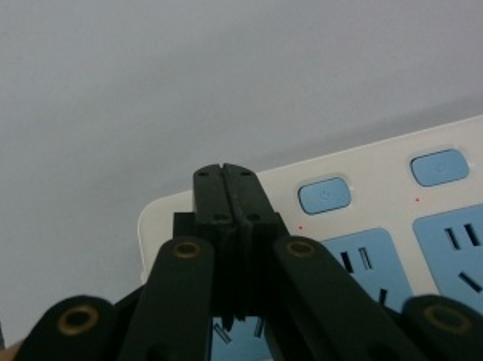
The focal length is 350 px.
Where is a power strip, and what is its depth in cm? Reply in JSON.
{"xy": [413, 202], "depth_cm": 12.4}
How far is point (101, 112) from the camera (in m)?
0.197
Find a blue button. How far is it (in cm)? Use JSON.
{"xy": [439, 168], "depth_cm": 12.5}
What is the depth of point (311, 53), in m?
0.182
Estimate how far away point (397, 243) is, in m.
0.121
